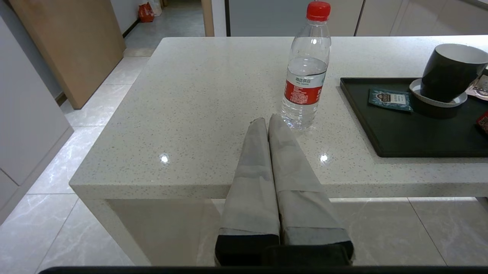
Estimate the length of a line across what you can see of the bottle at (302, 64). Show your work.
Real size ≈ 6.2 cm
Edge pixels: (288, 61), (326, 69)
Size in pixels = √((326 - 288)² + (69 - 61)²) = 39 px
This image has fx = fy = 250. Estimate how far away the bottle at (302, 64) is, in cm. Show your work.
Distance from the camera = focal length · real size / size in pixels = 250 · 6.2 / 39 = 39.7 cm
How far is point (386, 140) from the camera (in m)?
0.438
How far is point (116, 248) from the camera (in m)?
1.118
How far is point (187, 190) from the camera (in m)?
0.382
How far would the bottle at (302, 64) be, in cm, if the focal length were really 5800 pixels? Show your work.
Distance from the camera = focal length · real size / size in pixels = 5800 · 6.2 / 39 = 922.1 cm
